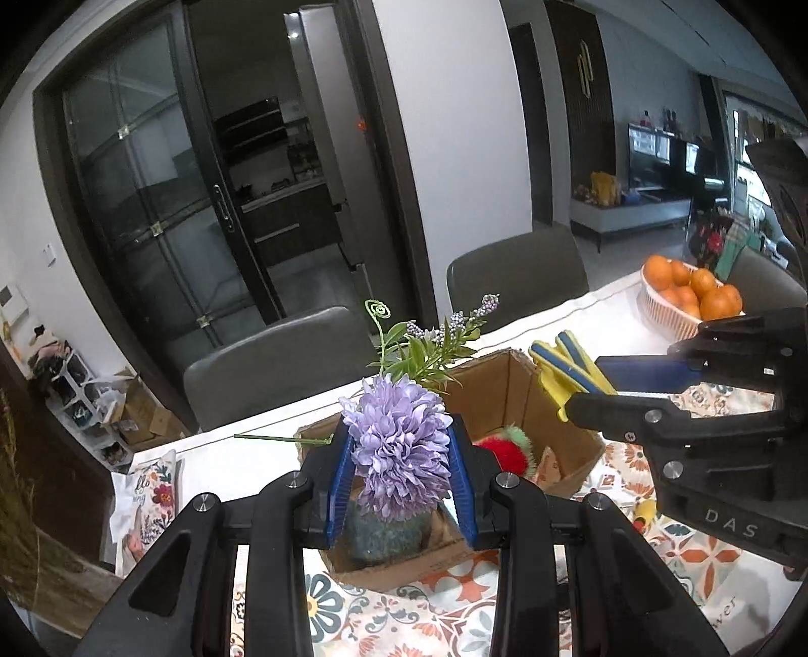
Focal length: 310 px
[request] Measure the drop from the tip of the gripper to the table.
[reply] I'd estimate 26 centimetres.
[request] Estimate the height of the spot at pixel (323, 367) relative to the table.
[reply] It's 3 centimetres up.
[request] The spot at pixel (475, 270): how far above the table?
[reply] Its height is 9 centimetres.
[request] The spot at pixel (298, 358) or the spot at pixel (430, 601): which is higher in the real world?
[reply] The spot at pixel (298, 358) is higher.
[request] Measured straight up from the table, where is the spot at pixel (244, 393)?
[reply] Its height is 4 centimetres.
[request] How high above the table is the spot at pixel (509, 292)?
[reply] It's 3 centimetres up.
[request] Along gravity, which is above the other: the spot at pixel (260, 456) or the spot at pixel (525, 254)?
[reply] It's the spot at pixel (525, 254).
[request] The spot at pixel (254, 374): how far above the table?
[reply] Its height is 6 centimetres.
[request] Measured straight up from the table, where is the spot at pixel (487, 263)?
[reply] Its height is 9 centimetres.
